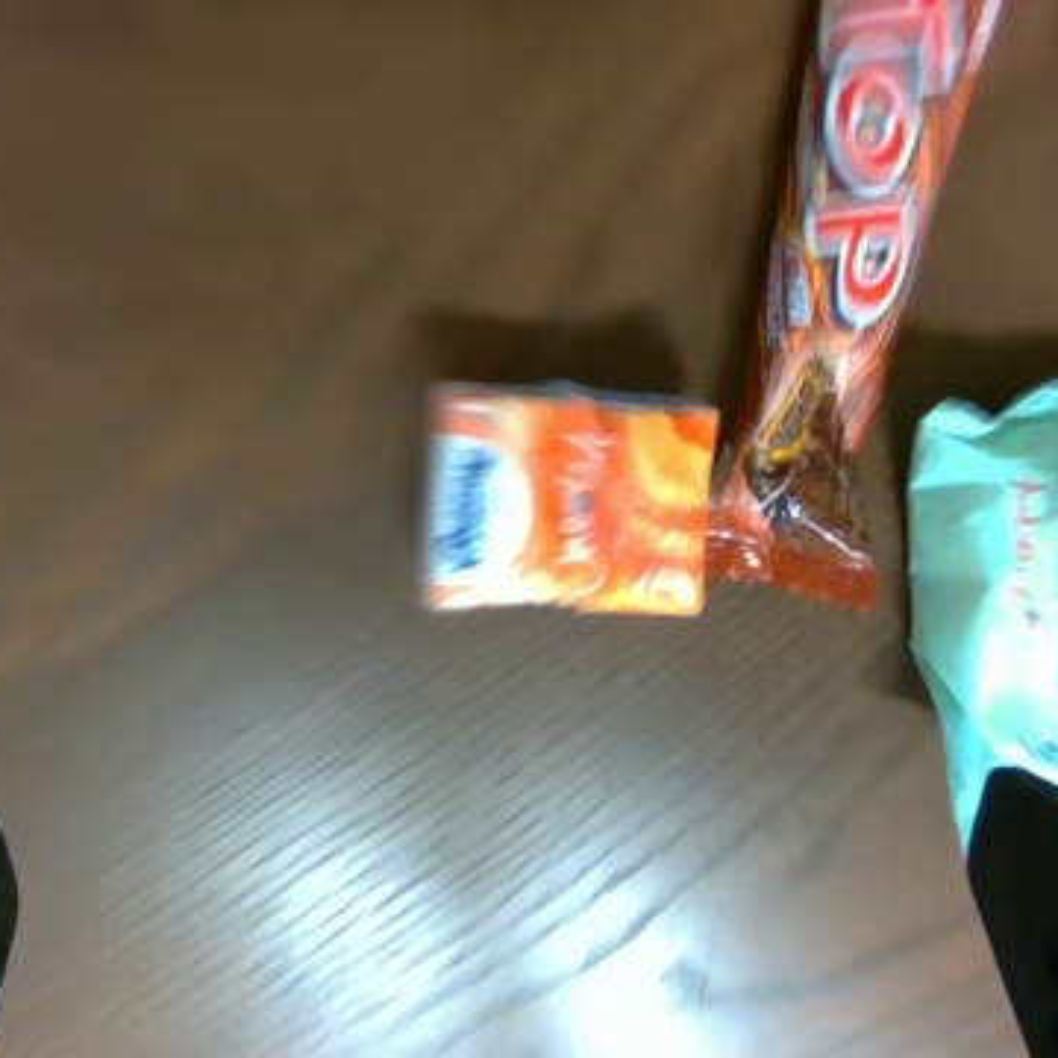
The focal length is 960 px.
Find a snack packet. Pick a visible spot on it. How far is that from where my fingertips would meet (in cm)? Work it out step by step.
Where the fingertips would meet: at (465, 874), depth ~ 9.5 cm
Snack packet: at (571, 471), depth ~ 25.0 cm
Forward = object depth - fingertip depth = 25.0 - 9.5 = 15.5 cm
Right of the fingertips ~ 2.8 cm
Down from the fingertips ~ -4.9 cm
Total distance = sqrt(forward**2 + right**2 + down**2) = sqrt(15.5**2 + 2.8**2 + (-4.9)**2) = 16.5 cm
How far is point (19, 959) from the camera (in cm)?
28.6
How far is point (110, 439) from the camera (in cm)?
26.5
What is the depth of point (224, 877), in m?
0.287
